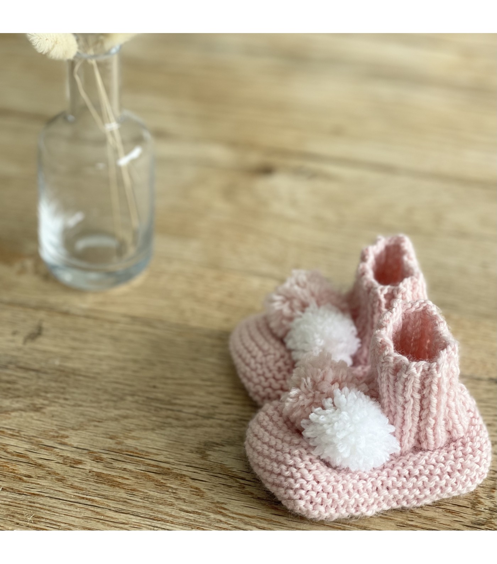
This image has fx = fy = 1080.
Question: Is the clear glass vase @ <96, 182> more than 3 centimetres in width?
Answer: Yes

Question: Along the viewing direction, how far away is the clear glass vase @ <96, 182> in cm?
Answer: 56.8 centimetres

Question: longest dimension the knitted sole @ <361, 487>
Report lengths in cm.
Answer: 9.8 centimetres

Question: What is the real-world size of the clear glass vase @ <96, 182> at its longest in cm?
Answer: 12.3 centimetres

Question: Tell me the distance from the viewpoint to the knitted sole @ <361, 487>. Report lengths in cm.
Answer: 44.5 centimetres

